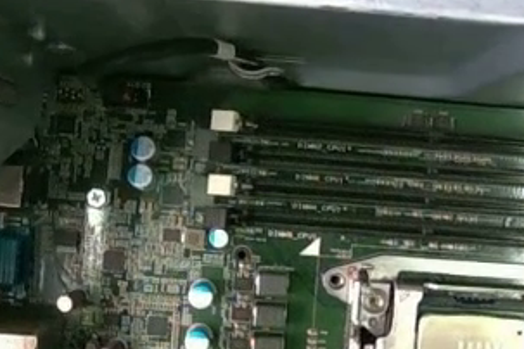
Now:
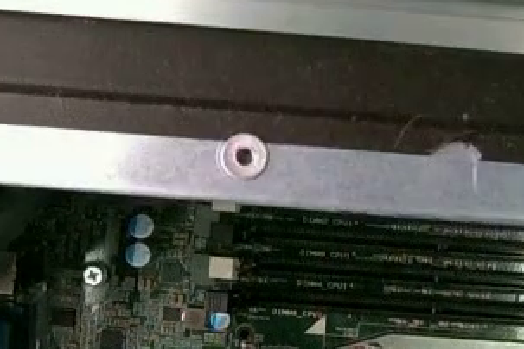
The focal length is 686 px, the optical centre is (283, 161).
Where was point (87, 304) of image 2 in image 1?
[90, 226]
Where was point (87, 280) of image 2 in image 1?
[90, 202]
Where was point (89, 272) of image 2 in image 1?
[92, 194]
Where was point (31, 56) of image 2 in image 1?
out of view
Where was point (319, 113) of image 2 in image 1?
out of view
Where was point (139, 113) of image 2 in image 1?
out of view
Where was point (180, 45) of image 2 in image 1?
out of view
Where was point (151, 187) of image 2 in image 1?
out of view
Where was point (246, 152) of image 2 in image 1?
out of view
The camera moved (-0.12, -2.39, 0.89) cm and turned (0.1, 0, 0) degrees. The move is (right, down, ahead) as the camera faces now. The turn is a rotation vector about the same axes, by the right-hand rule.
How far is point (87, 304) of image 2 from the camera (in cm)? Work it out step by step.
Match in image 1: (90, 226)
Lens distortion: small
Without the rotation = (90, 226) rotated by (-0.1, 0, 0) degrees = (90, 227)
Disparity in y = 227 - 304 = -77 px
Pixels from centre = 227 - 161 = 66 px
Depth = (focal length * move down - pixels from centre * move ahead) / disparity = (686 * (-2.39) - 66 * 0.89) / (-77) = (-1639.54 - 58.74) / (-77) = -1698.28 / (-77) = 22.1 cm
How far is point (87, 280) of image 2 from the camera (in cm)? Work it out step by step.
Match in image 1: (90, 202)
Lens distortion: small
Without the rotation = (90, 202) rotated by (-0.1, 0, 0) degrees = (90, 203)
Disparity in y = 203 - 280 = -77 px
Pixels from centre = 203 - 161 = 42 px
Depth = (focal length * move down - pixels from centre * move ahead) / disparity = (686 * (-2.39) - 42 * 0.89) / (-77) = (-1639.54 - 37.38) / (-77) = -1676.92 / (-77) = 21.8 cm
